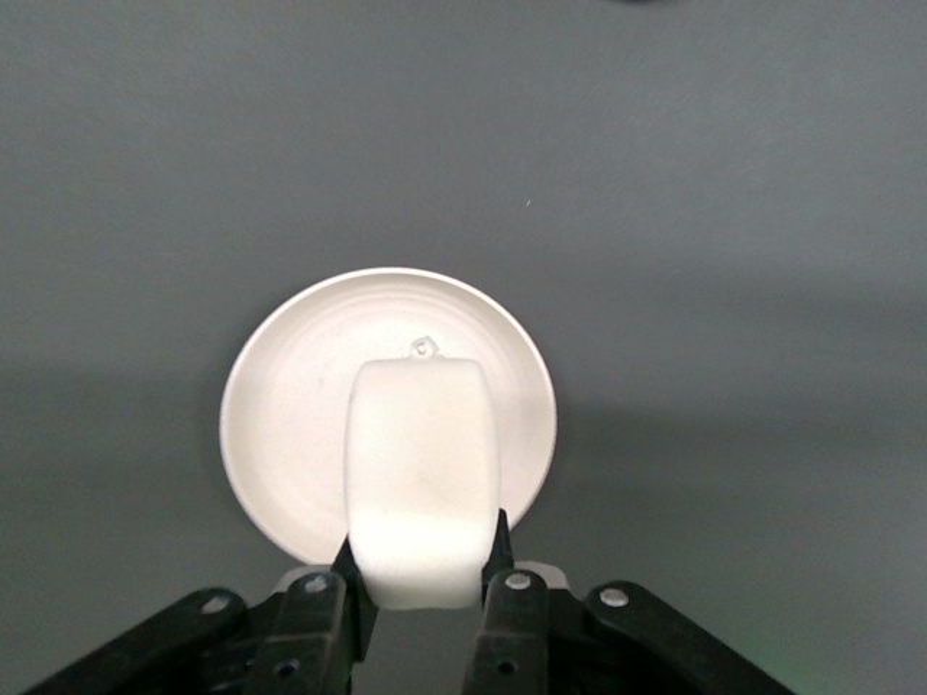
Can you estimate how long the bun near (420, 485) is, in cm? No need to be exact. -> 6 cm
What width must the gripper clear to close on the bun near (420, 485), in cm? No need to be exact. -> 4 cm
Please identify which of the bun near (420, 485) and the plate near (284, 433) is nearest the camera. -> The bun
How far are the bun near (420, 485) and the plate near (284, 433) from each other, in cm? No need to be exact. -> 24 cm
